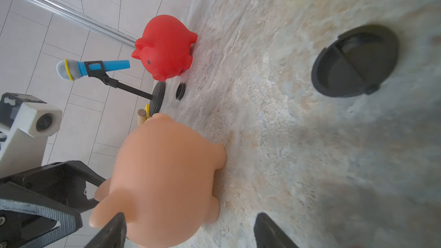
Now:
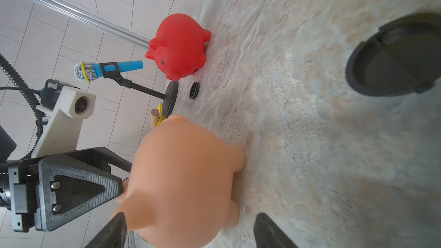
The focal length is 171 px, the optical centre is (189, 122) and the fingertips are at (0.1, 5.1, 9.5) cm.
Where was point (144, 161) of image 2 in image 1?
[127, 159]
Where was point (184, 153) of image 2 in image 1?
[166, 151]
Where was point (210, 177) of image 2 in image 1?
[192, 173]
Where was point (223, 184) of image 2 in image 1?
[205, 181]
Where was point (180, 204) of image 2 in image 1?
[161, 200]
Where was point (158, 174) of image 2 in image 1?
[140, 171]
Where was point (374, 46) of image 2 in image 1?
[334, 52]
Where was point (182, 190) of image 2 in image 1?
[164, 186]
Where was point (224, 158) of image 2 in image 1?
[206, 156]
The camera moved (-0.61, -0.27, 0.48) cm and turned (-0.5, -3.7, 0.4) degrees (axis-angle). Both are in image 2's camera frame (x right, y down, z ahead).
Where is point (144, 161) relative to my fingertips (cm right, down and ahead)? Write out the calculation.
In image 1: (127, 159)
Lens distortion: small
With the camera's turn undone = (127, 159) rotated by (0.5, 3.7, -0.4) degrees = (140, 157)
Disparity in x = 140 - 144 = -4 px, too small to triangulate
Depth by eye ≈ 14.8 cm
Right of the camera ≈ -3.9 cm
Down from the camera ≈ 3.1 cm
Offset = (right, down, depth) - fingertips = (-3.9, 3.1, 14.8) - (0.1, 5.1, 9.5) = (-4.0, -2.0, 5.3) cm
Between the fingers? no
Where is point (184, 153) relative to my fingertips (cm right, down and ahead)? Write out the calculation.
In image 1: (166, 151)
Lens distortion: small
With the camera's turn undone = (166, 151) rotated by (0.5, 3.7, -0.4) degrees = (177, 149)
Disparity in x = 177 - 184 = -7 px, too small to triangulate
Depth by eye ≈ 14.3 cm
Right of the camera = (x - centre x) * depth / focal length = (184 - 189) * 14.3 / 171 = -0.4 cm
Down from the camera = (y - centre y) * depth / focal length = (153 - 122) * 14.3 / 171 = 2.6 cm
Offset = (right, down, depth) - fingertips = (-0.4, 2.6, 14.3) - (0.1, 5.1, 9.5) = (-0.5, -2.5, 4.8) cm
Between the fingers? no
